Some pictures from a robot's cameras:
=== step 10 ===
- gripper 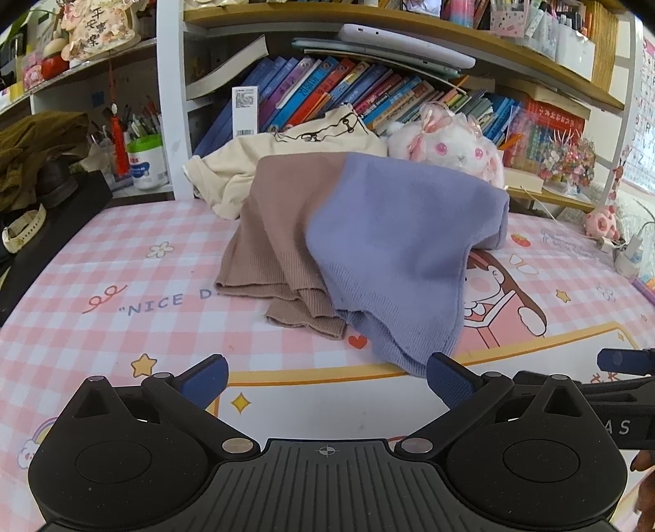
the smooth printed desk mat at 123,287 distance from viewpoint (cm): 29
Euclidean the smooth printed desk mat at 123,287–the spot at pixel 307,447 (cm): 32
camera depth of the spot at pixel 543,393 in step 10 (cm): 7
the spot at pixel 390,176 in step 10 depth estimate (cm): 29
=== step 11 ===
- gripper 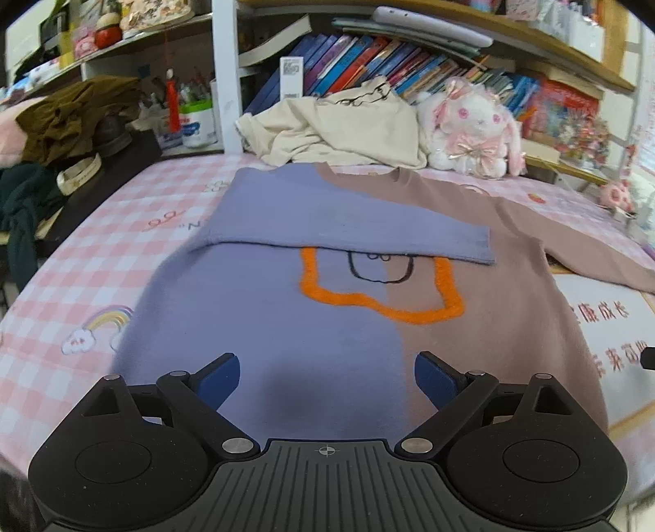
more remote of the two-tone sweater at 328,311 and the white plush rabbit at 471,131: white plush rabbit
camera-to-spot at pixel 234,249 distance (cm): 28
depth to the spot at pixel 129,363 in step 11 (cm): 17
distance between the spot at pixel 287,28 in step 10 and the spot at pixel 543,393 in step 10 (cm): 58
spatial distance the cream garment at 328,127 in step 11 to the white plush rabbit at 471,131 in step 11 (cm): 24
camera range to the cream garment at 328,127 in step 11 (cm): 46
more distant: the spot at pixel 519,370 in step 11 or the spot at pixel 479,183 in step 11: spot at pixel 479,183 in step 11
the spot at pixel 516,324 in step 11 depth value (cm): 21
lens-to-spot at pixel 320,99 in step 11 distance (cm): 48
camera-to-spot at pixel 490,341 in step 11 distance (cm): 20
